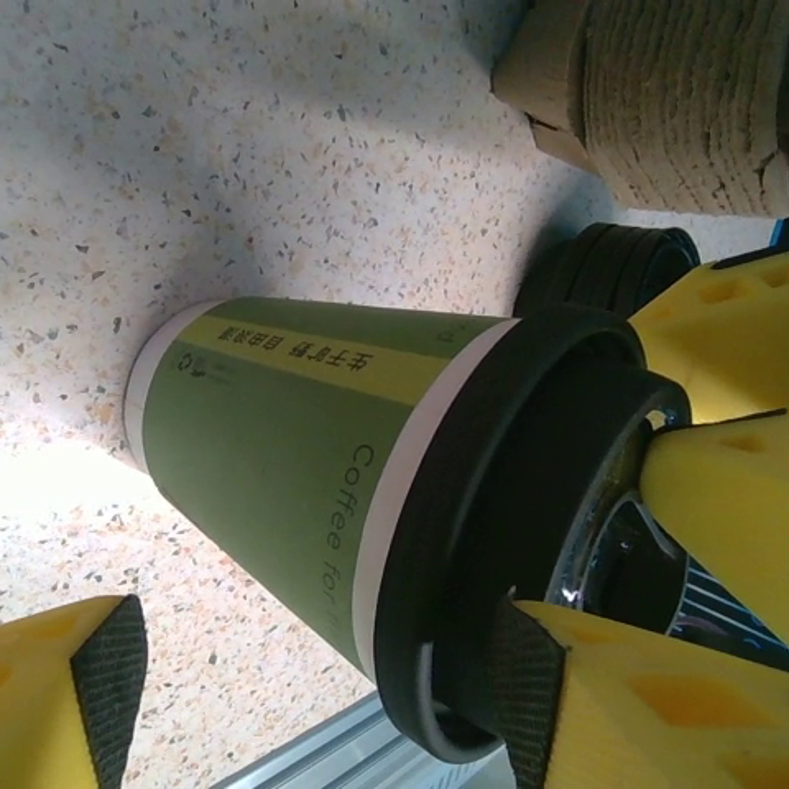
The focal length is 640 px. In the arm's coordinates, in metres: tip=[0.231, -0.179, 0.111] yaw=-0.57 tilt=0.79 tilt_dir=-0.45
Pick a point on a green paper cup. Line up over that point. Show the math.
Green paper cup: at (278, 444)
Spot straight below the gripper: (37, 421)
Offset right in the image ≈ 0.019 m
Offset up in the image ≈ 0.013 m (measured in the arm's xy plane; from this camera angle, the point appears below the landing spot)
Image right, in the arm's axes = (cos(yaw), sin(yaw)) = (cos(-0.57), sin(-0.57)) = (0.842, -0.540)
Image up, in the arm's axes = (-sin(yaw), cos(yaw)) = (0.540, 0.842)
Move = offset right · image right + offset up · image up = 0.019 · (0.842, -0.540) + 0.013 · (0.540, 0.842) = (0.023, 0.001) m
New position = tip + move = (0.231, -0.179) + (0.023, 0.001) = (0.254, -0.178) m
Distance to move = √(0.023² + 0.001²) = 0.023 m
Lined up before moving (within 0.02 m)? 0.023 ≥ 0.02, so no
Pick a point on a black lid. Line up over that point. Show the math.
Black lid: at (508, 493)
Spot straight below the gripper: (37, 421)
Offset right in the image ≈ 0.027 m
Offset up in the image ≈ 0.016 m (measured in the arm's xy plane; from this camera angle, the point appears below the landing spot)
Image right, in the arm's axes = (cos(yaw), sin(yaw)) = (cos(-0.57), sin(-0.57)) = (0.842, -0.540)
Image up, in the arm's axes = (-sin(yaw), cos(yaw)) = (0.540, 0.842)
Move = offset right · image right + offset up · image up = 0.027 · (0.842, -0.540) + 0.016 · (0.540, 0.842) = (0.031, -0.001) m
New position = tip + move = (0.231, -0.179) + (0.031, -0.001) = (0.262, -0.180) m
Distance to move = √(0.031² + (-0.001)²) = 0.031 m
Lined up before moving (within 0.02 m)? 0.031 ≥ 0.02, so no
